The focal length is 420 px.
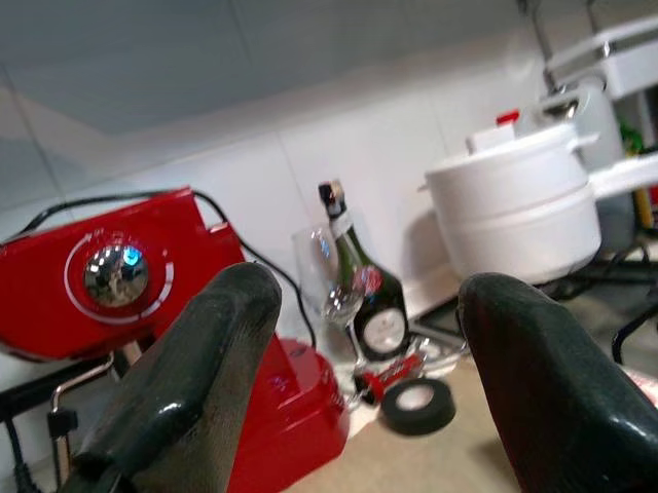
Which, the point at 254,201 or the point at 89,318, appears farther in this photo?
the point at 254,201

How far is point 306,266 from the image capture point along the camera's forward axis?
18.80 inches

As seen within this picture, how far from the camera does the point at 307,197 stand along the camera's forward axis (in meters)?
0.608

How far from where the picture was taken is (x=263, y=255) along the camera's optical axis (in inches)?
22.79

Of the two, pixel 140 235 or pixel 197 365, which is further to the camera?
pixel 140 235

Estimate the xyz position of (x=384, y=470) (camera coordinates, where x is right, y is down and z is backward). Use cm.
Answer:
(4.3, 18.6, -35.1)

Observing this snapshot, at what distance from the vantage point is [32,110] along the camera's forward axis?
0.463 meters

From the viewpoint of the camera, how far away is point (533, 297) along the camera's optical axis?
0.258 feet

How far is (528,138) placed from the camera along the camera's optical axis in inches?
18.63

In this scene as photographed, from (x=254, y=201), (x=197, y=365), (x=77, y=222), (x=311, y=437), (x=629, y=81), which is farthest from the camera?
(x=629, y=81)

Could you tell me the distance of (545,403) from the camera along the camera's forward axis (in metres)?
0.065

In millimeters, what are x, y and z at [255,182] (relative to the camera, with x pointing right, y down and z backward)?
(-106, -93, -576)

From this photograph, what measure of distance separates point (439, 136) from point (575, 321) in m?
0.705

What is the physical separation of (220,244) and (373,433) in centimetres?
23.3

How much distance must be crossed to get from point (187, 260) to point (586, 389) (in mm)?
325

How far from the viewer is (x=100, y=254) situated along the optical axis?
1.024 feet

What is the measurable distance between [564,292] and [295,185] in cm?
37.5

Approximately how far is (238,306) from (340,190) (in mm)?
465

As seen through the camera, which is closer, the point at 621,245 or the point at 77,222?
the point at 77,222

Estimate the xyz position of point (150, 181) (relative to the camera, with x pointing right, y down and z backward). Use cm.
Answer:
(-22.7, -8.6, -51.9)

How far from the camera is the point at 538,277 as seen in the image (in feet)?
1.606

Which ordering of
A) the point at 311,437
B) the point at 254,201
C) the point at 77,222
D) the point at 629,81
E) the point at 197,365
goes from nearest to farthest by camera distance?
1. the point at 197,365
2. the point at 77,222
3. the point at 311,437
4. the point at 254,201
5. the point at 629,81

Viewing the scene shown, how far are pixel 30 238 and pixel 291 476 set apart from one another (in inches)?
11.41
